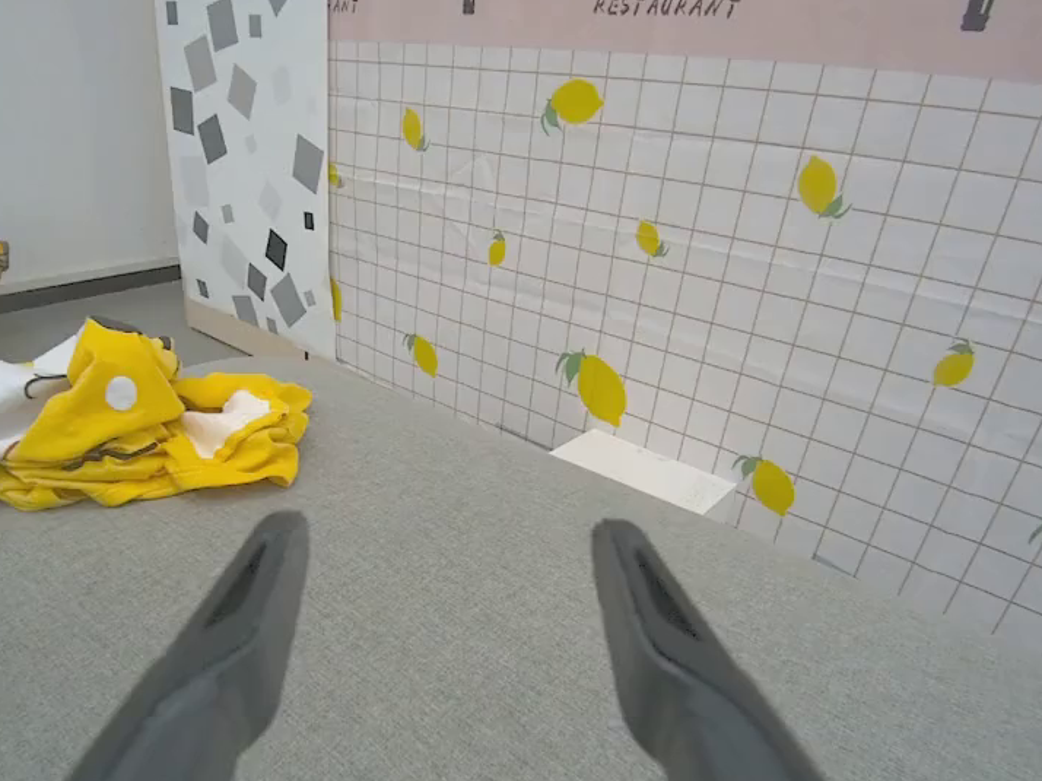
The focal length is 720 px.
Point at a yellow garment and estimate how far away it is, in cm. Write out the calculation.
Position in the image: (56, 429)
Edges: (64, 344), (84, 497)
Size in pixels = √((84 - 64)² + (497 - 344)²) = 154 px
Actual size ≈ 8.6 cm
Depth = focal length × actual size / size in pixels = 720 × 8.6 / 154 = 40.2 cm
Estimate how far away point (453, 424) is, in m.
0.542
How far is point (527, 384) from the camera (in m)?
1.089
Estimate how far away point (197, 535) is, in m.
0.385
